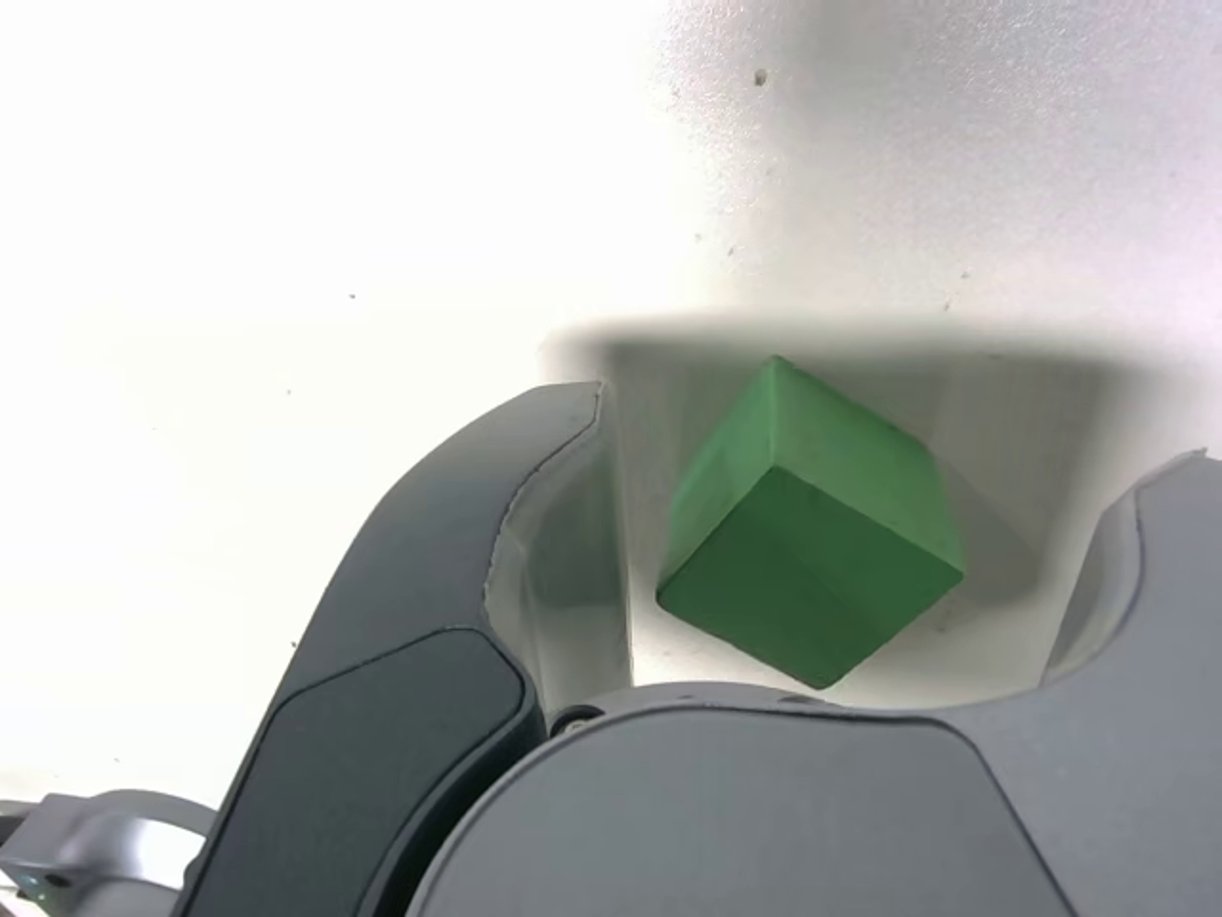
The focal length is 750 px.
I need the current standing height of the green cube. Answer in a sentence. It's 4 centimeters tall.
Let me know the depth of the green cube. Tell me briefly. 13 centimeters, roughly.
